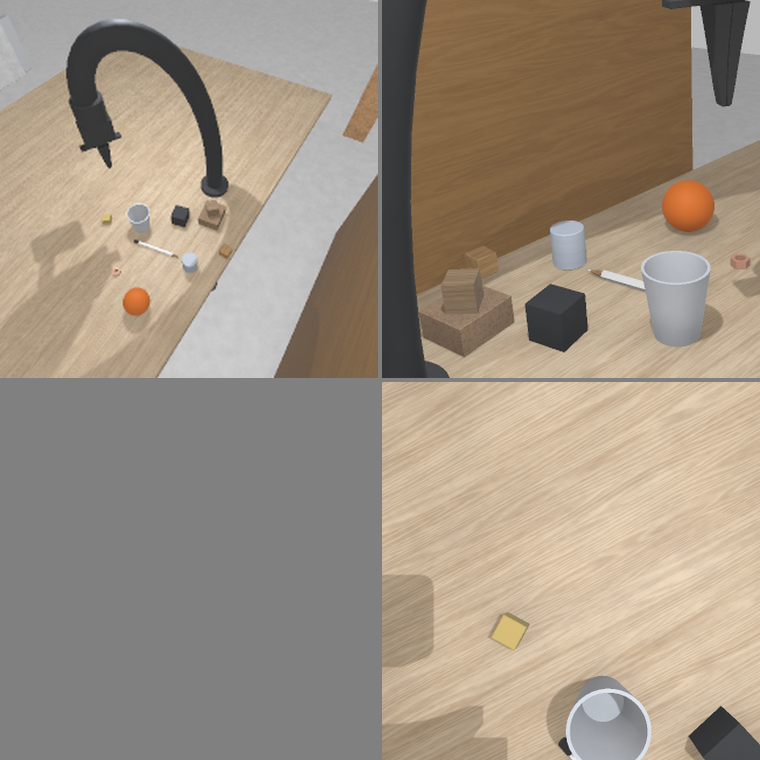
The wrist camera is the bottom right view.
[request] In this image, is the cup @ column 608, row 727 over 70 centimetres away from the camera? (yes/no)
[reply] no
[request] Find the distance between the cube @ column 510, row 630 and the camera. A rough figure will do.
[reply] Depth: 34 centimetres.
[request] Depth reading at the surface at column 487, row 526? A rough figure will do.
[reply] The depth is 37 centimetres.
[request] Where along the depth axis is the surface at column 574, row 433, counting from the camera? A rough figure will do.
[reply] The camera is 37 centimetres from the surface at column 574, row 433.
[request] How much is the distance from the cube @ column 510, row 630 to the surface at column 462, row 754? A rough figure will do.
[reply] Roughly 14 centimetres in a straight line.
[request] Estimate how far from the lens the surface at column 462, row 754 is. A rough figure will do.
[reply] Somewhere near 37 centimetres.
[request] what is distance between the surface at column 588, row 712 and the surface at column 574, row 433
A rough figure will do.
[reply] They're about 27 centimetres apart.
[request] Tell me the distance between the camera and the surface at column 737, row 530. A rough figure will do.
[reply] Estimated at 36 centimetres.
